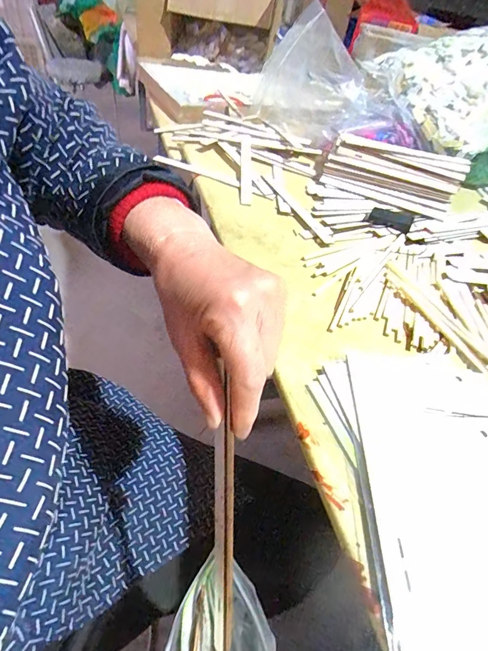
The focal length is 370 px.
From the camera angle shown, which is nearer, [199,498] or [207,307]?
[207,307]

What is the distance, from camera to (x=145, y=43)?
1048mm

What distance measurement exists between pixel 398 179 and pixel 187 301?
1.638 feet

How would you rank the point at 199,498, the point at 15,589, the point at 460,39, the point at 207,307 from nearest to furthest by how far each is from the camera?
1. the point at 15,589
2. the point at 207,307
3. the point at 199,498
4. the point at 460,39

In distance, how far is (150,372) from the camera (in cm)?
114.0

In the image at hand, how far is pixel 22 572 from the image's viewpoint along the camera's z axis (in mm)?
142

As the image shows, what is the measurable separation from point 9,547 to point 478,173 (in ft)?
2.69

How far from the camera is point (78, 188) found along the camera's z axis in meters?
0.28

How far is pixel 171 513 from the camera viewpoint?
388 millimetres

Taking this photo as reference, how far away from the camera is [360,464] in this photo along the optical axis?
26.2 cm

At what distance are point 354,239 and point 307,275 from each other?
4.49 inches

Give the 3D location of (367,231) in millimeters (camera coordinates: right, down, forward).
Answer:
(169, -128, 509)

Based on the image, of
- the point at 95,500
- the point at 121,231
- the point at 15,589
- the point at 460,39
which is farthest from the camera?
the point at 460,39

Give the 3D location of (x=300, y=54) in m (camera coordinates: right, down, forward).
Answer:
(0.093, -0.448, 0.616)

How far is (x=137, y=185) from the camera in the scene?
26.2 centimetres

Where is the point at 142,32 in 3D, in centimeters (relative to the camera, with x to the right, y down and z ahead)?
(-27.8, -80.3, 102.3)

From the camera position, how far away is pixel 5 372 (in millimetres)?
156

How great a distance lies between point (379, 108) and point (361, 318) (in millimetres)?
460

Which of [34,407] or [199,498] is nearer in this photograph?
[34,407]

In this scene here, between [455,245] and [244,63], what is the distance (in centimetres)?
92.6

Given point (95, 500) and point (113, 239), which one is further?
point (95, 500)

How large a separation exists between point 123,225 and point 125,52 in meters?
2.42

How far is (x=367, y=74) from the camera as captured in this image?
0.70m
